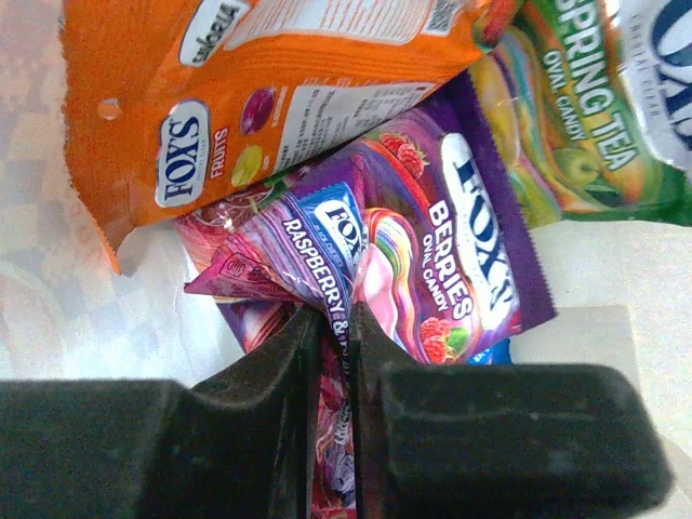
Which is further off, the orange packet at <249, 87> or the green packet at <574, 97>?
=> The green packet.
camera to the spot at <143, 346> longer than camera to the purple raspberry packet at <324, 243>? Reply YES or NO.
=> YES.
Okay, the spot at <266, 245> versus the spot at <550, 210>: which one's closer to the camera?
=> The spot at <266, 245>.
Say whether the spot at <3, 197> is located less than 30 centimeters from the camera that shot this. Reply YES or NO.
=> YES.
How far is the spot at <5, 269> from where the picture was taken?
=> 15.1 centimeters.
Range to the spot at <289, 254>?
=> 13.2 centimeters.
Tell me the distance between the camera and the spot at <289, 208>.
=> 13.7 centimeters.
